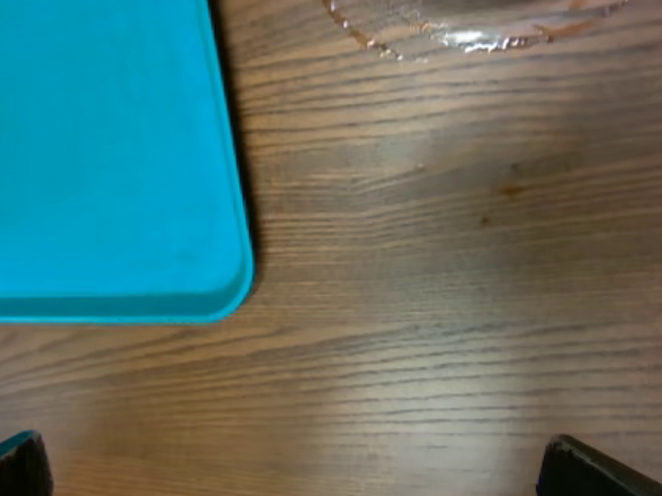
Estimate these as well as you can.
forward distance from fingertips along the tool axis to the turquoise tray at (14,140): 288 millimeters
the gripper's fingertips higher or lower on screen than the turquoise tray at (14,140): Lower
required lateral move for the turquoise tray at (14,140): Left
